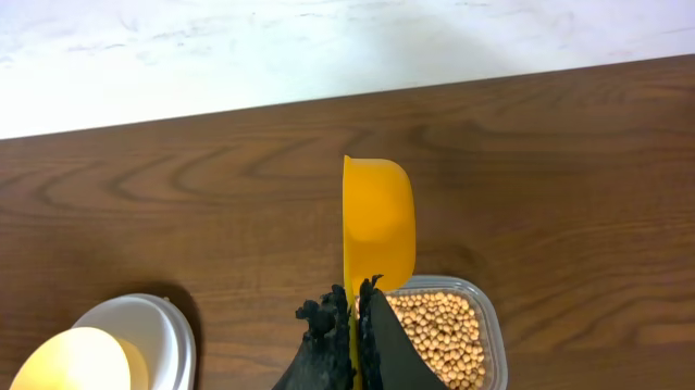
**Which one is less deep in the scene, the spot at pixel [251, 231] or the spot at pixel [344, 343]?**
The spot at pixel [344, 343]

**What's the camera's distance to the spot at pixel [256, 188]? Use inches.**
18.4 in

**Looking from the camera, how much further away is the spot at pixel [630, 99] than the spot at pixel [578, 361]? Use inches.**
4.9 in

**Give the depth of the spot at pixel [41, 201] relative to the camera. Use inches.**
19.2 in

**Estimate how far from the lens the spot at pixel [195, 258] is. Use inches.**
17.1 in

**For the log: distance between the spot at pixel [256, 188] and the spot at pixel [344, 343]? Use inches.**
16.4 in

